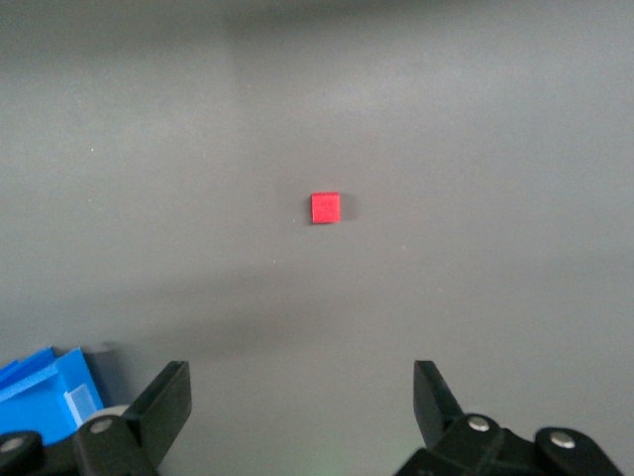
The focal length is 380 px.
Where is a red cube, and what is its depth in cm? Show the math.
Location: (325, 207)
Edges: (325, 192), (325, 223)
Span in pixels = 223 − 192 = 31 px
Actual span ≈ 4.3 cm
Distance = focal length × actual span ÷ span in pixels = 380 × 4.3 ÷ 31 = 52.7 cm
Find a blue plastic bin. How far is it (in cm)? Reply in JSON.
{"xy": [46, 391], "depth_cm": 57.6}
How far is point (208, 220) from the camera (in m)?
0.545
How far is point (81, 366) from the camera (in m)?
0.561
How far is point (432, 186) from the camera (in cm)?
53.9
